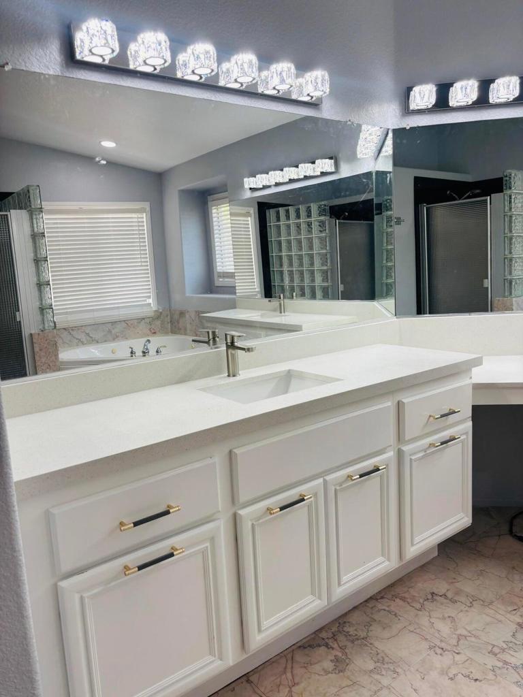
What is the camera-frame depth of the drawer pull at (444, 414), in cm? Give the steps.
Edge pixels: (428, 419), (460, 409)
Physical size across the line of sight: about 12.6 cm
Size in pixels = sqrt((460 - 428)^2 + (419 - 409)^2) = 34 px
Focal length: about 520 px
Distance = focal length * physical size / size in pixels = 520 * 12.6 / 34 = 192.7 cm
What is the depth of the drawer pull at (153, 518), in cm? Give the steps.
Edge pixels: (119, 527), (179, 506)
Physical size across the line of sight: about 15.8 cm
Size in pixels = sqrt((179 - 119)^2 + (527 - 506)^2) = 64 px
Distance = focal length * physical size / size in pixels = 520 * 15.8 / 64 = 128.4 cm
